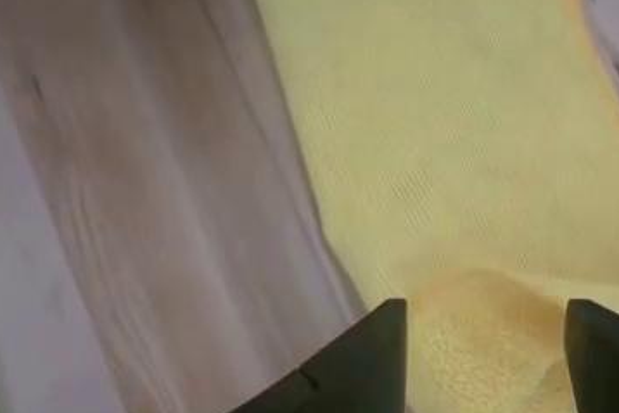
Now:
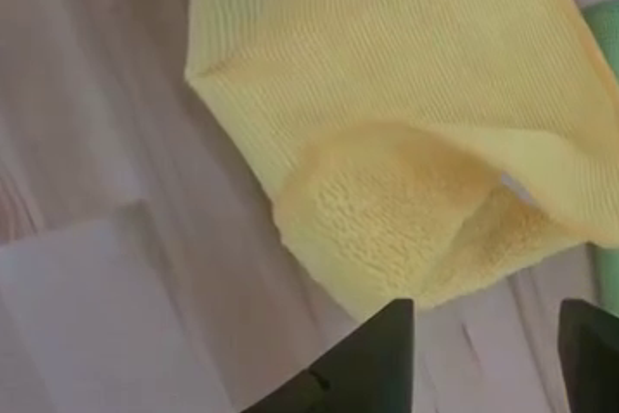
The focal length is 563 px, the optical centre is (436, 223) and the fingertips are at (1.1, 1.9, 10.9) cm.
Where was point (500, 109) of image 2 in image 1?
[590, 266]
